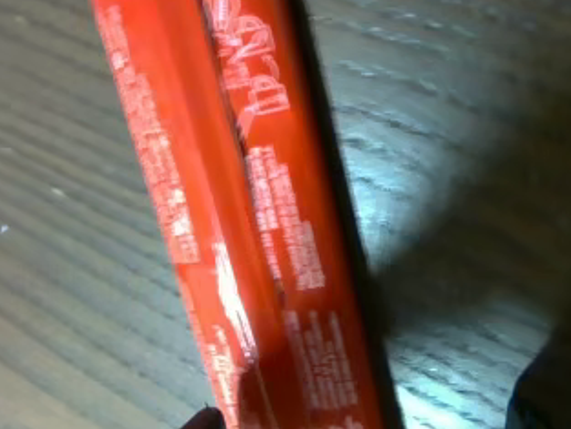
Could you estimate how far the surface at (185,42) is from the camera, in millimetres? 86 mm.
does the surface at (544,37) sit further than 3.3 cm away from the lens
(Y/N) Y.
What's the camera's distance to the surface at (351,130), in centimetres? 9.0 cm.
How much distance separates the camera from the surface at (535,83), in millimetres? 76 mm.
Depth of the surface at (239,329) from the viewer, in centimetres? 9.2 cm.
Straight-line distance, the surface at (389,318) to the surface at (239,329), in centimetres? 2.4 cm.
